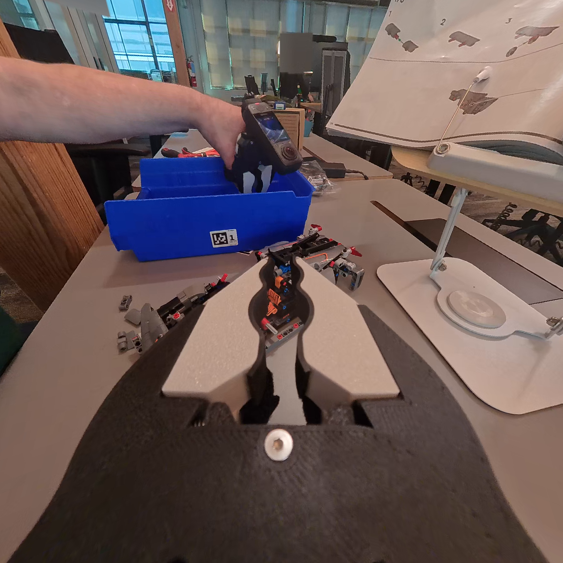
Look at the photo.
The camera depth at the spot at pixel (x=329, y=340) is 8 centimetres.
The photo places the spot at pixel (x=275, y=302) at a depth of 28 centimetres.
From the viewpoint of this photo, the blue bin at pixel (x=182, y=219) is 33 centimetres away.
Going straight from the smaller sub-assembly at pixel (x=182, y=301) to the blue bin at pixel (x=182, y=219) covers 14 centimetres.
